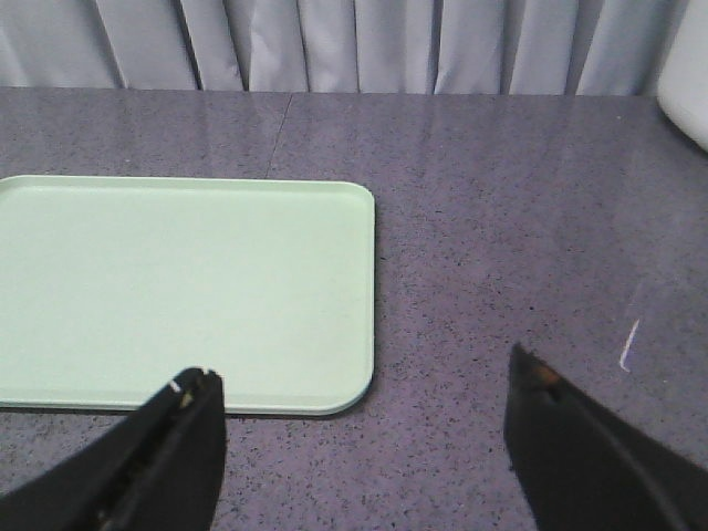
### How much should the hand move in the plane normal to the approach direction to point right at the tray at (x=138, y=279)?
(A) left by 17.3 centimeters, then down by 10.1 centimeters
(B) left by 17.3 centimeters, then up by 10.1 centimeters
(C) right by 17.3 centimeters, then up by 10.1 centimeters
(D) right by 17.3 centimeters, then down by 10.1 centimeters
A

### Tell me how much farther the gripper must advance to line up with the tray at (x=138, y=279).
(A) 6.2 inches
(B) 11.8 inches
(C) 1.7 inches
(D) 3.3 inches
B

